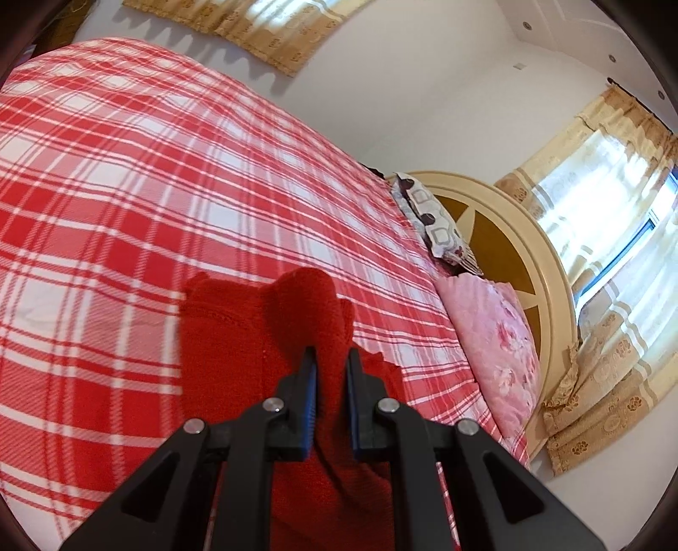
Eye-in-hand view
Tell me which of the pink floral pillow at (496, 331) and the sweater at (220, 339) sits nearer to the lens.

sweater

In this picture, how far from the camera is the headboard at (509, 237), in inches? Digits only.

41.2

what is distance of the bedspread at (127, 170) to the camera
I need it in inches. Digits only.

8.1

